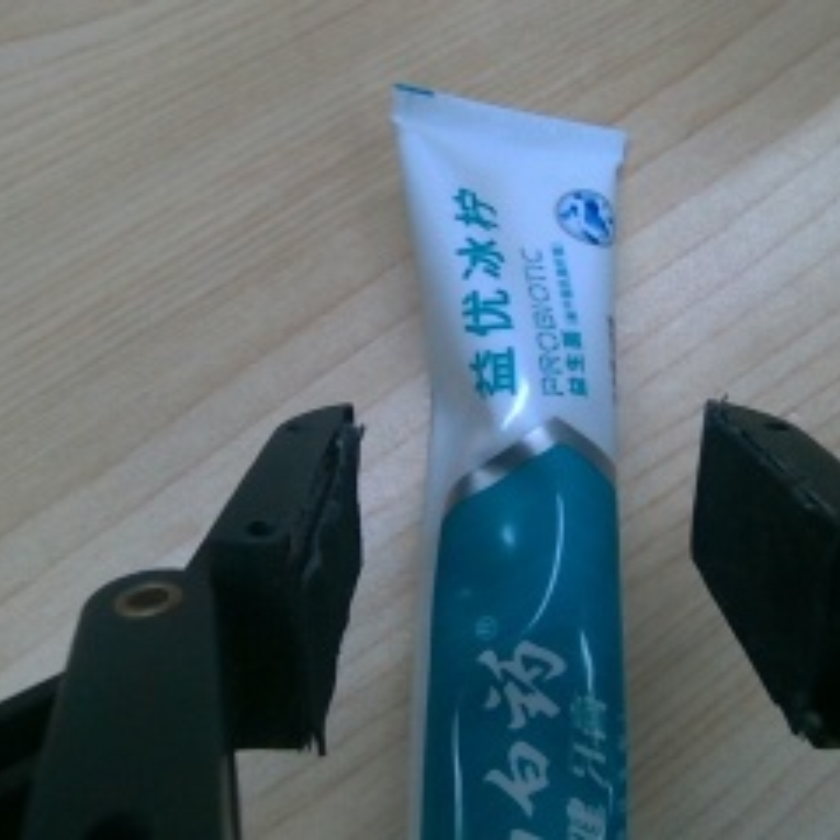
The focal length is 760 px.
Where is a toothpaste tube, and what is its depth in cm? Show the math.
Position in the image: (505, 169)
Opposite edges: (430, 464), (609, 463)
Size in the image = √((609 - 430)² + (464 - 463)²) = 179 px
Real size ≈ 3.1 cm
Distance = focal length × real size / size in the image = 760 × 3.1 / 179 = 13.2 cm
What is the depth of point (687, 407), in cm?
14.1
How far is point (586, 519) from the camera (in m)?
0.118
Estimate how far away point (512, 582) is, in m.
0.116
